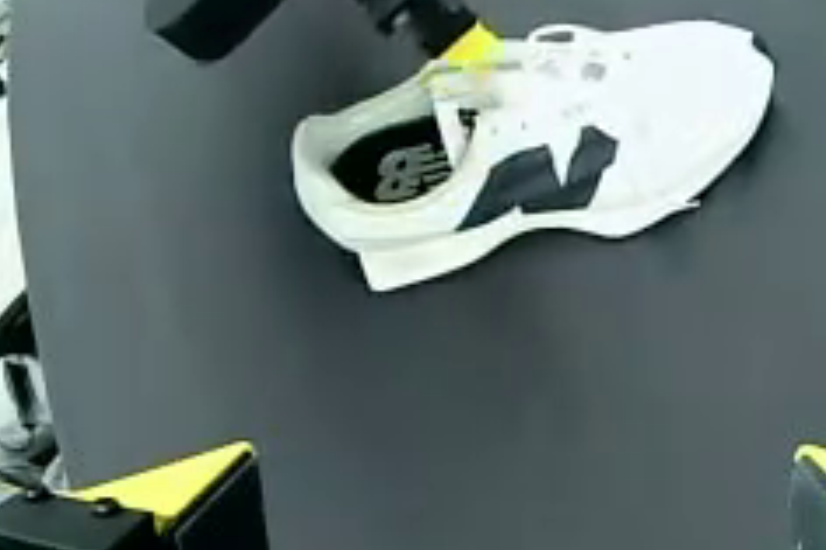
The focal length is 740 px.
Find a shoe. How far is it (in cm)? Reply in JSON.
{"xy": [596, 134], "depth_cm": 40.3}
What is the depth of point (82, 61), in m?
0.60
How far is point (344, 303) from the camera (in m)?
0.46
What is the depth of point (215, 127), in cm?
53.5
